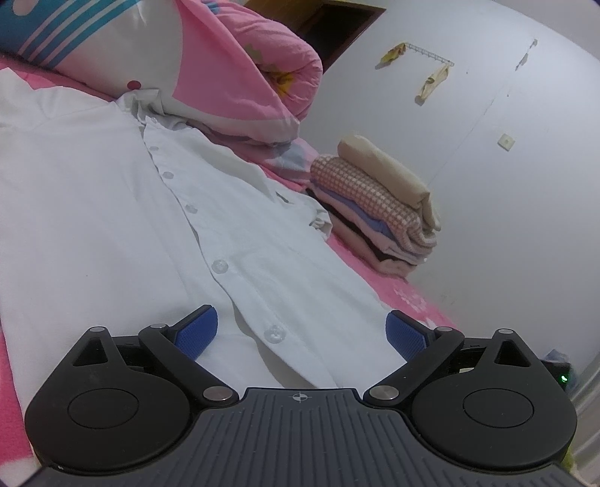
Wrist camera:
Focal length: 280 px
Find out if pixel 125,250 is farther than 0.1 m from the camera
yes
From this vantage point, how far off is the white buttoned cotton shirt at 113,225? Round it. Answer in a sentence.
The z-distance from the camera to the white buttoned cotton shirt at 113,225 is 0.14 m.
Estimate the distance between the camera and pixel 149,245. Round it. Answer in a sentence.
The distance between the camera and pixel 149,245 comes out to 0.15 m.
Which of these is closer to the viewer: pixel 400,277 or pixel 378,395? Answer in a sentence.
Weighing pixel 400,277 against pixel 378,395 for camera distance, the nearer is pixel 378,395.
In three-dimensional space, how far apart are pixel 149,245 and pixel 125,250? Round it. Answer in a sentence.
Measured point to point, pixel 149,245 and pixel 125,250 are 0.02 m apart.
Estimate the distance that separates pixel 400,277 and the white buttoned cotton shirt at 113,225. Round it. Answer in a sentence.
From pixel 400,277 to the white buttoned cotton shirt at 113,225 it is 0.65 m.
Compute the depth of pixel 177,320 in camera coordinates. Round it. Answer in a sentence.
In camera coordinates, pixel 177,320 has a depth of 0.12 m.
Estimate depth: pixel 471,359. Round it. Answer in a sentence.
The photo places pixel 471,359 at a depth of 0.08 m.
